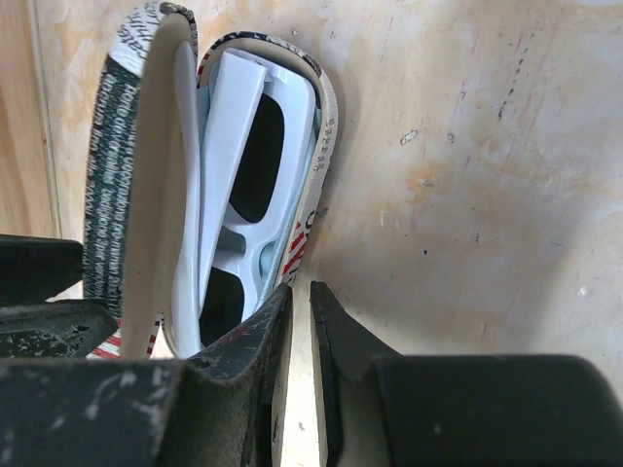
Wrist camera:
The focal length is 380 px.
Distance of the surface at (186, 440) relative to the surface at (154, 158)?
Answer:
About 0.089 m.
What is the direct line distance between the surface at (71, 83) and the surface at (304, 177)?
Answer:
I get 0.222 m.
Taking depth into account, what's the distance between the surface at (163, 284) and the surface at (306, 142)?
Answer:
Around 0.071 m, point to point.
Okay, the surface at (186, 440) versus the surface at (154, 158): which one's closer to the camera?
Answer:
The surface at (186, 440) sits closer.
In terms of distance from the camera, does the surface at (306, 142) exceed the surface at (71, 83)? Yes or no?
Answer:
no
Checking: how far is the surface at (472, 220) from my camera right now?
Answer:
I'd say 0.112 m.
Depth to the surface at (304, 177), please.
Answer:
Its depth is about 0.129 m.
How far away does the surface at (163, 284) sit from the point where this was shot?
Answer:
The depth is 0.136 m.
